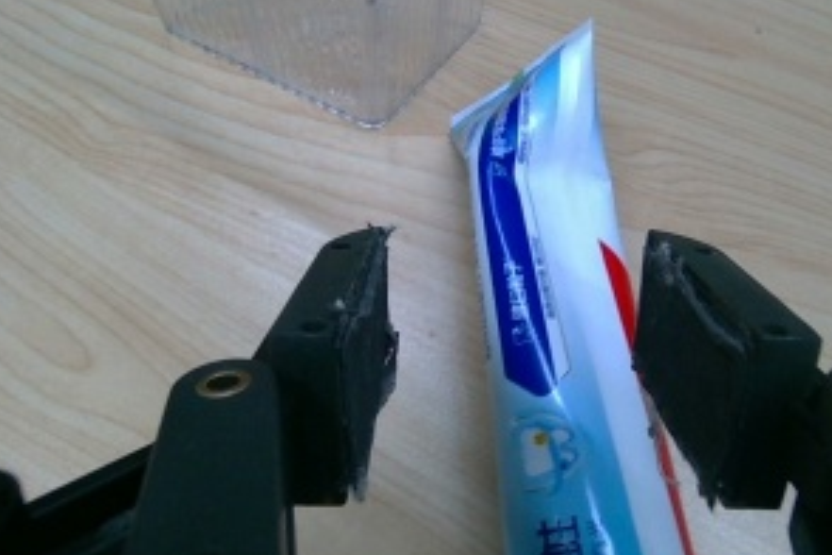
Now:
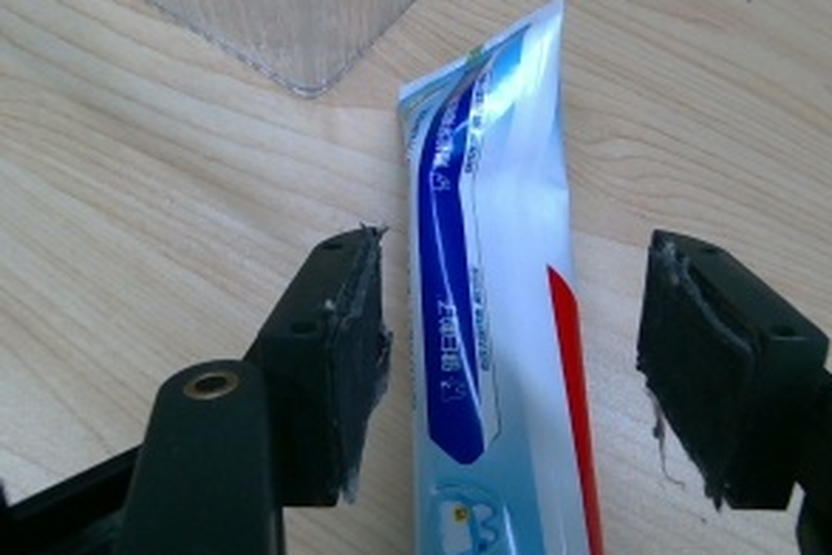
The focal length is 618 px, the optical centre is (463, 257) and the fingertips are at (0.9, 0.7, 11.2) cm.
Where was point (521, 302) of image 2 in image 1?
[578, 267]
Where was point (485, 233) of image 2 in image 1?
[540, 210]
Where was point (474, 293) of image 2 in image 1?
[535, 257]
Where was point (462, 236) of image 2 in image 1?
[521, 212]
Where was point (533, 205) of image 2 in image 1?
[581, 192]
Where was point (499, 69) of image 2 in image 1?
[542, 79]
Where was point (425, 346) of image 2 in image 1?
[496, 302]
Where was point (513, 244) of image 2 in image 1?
[566, 220]
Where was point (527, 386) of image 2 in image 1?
[591, 334]
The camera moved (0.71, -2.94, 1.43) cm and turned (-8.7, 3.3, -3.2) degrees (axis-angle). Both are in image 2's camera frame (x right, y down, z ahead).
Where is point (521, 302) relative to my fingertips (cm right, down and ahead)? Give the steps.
Match in image 1: (578, 267)
Lens distortion: small
With the camera's turn undone = (578, 267) rotated by (8.7, -3.3, 3.2) degrees = (544, 178)
Parallax in y = 178 − 302 = -124 px
Pixels from centre = 178 − 257 = -79 px
Depth = (focal length × move down − pixels from centre × move ahead) / parallax = (618 × (-2.94) − (-79) × 1.43) / (-124) = (-1816.92 − (-112.97)) / (-124) = -1703.95 / (-124) = 13.7 cm
Right of the camera = (x − centre x) × depth / focal length = (521 − 463) × 13.7 / 618 = 1.3 cm
Down from the camera = (y − centre y) × depth / focal length = (302 − 257) × 13.7 / 618 = 1.0 cm
Offset = (right, down, depth) − fingertips = (1.3, 1.0, 13.7) − (0.9, 0.7, 11.2) = (0.4, 0.3, 2.5) cm
If I closed now, would that point be between the fingertips? no
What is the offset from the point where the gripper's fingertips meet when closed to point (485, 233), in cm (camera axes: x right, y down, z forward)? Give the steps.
Match in image 1: (540, 210)
Lens distortion: small
With the camera's turn undone = (540, 210) rotated by (8.7, -3.3, 3.2) degrees = (511, 118)
Parallax in y = 118 − 233 = -115 px
Pixels from centre = 118 − 257 = -139 px
Depth = (focal length × move down − pixels from centre × move ahead) / parallax = (618 × (-2.94) − (-139) × 1.43) / (-115) = (-1816.92 − (-198.77)) / (-115) = -1618.15 / (-115) = 14.1 cm
Right of the camera = (x − centre x) × depth / focal length = (485 − 463) × 14.1 / 618 = 0.5 cm
Down from the camera = (y − centre y) × depth / focal length = (233 − 257) × 14.1 / 618 = -0.5 cm
Offset = (right, down, depth) − fingertips = (0.5, -0.5, 14.1) − (0.9, 0.7, 11.2) = (-0.4, -1.2, 2.9) cm
If I closed now, would that point be between the fingertips? no
